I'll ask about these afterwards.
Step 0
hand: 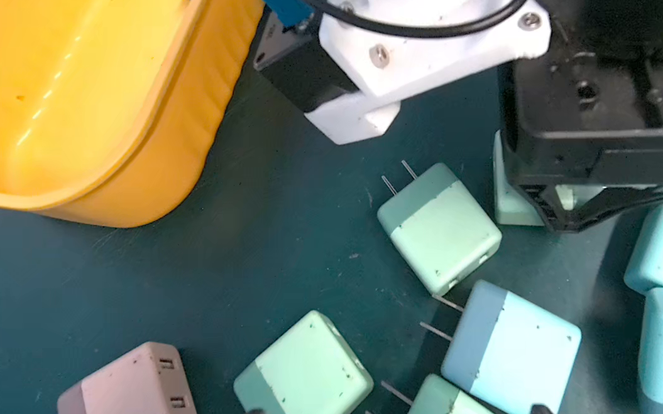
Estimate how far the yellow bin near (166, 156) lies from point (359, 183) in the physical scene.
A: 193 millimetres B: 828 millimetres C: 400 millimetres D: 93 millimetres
D
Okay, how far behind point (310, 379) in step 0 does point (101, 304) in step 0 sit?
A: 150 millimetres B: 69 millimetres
B
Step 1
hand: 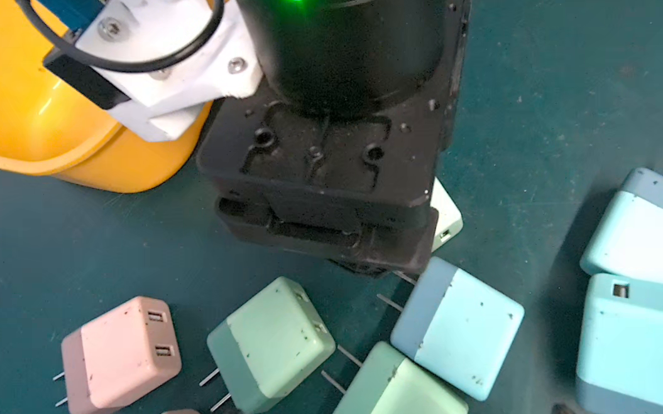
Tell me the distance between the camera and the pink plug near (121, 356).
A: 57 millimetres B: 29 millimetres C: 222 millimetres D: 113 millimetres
C
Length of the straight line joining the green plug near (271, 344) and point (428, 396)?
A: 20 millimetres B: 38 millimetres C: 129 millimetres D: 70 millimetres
D
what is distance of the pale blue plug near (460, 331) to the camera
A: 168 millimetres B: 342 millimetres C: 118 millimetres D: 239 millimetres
A
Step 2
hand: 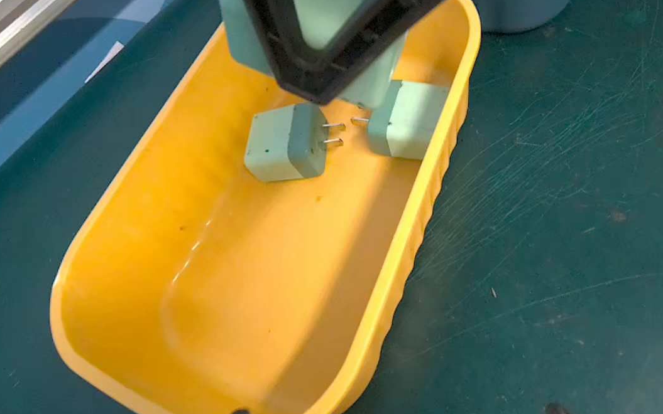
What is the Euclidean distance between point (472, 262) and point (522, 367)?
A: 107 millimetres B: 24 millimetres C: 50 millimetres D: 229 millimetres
C
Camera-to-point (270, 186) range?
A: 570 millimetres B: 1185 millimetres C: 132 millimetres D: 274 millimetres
D
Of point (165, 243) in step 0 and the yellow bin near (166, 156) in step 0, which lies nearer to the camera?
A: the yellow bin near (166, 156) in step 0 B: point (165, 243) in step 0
A
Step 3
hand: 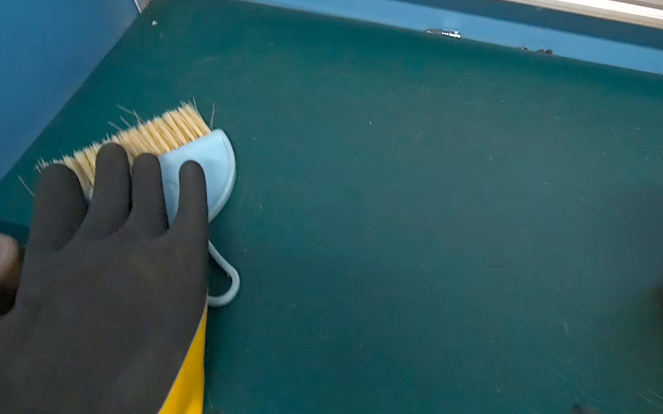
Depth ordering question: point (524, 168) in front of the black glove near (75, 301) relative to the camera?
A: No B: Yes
A
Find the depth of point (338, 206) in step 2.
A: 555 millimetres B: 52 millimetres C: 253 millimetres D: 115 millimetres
C
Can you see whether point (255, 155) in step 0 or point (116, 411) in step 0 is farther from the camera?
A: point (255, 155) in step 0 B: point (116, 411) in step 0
A
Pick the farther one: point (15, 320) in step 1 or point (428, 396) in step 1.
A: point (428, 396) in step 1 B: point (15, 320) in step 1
B
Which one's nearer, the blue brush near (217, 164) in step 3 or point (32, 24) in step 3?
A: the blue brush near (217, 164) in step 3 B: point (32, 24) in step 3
A
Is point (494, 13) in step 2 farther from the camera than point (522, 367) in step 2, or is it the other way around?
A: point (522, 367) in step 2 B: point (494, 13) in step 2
B
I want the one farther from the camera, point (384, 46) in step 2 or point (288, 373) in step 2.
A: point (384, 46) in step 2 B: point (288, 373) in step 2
B
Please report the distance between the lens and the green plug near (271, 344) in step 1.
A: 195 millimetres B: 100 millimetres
A
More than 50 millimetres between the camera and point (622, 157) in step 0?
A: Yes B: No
A
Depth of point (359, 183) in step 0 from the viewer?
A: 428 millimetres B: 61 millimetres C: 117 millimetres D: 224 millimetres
D
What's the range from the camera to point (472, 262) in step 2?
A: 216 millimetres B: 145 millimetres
A
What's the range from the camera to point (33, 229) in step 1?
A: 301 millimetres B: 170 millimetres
A
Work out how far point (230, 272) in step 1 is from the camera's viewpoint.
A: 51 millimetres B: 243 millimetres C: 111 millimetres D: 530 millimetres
B
